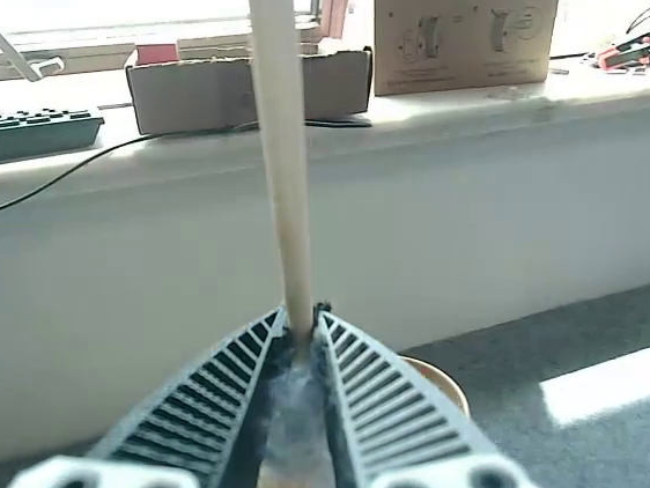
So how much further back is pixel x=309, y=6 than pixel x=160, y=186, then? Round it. approx. 13 inches
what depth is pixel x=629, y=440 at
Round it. approx. 18 inches
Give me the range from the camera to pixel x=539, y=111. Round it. approx. 19 inches
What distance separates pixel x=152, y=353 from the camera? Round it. approx. 19 inches
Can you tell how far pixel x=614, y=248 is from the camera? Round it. approx. 26 inches
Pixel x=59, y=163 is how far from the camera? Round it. approx. 14 inches
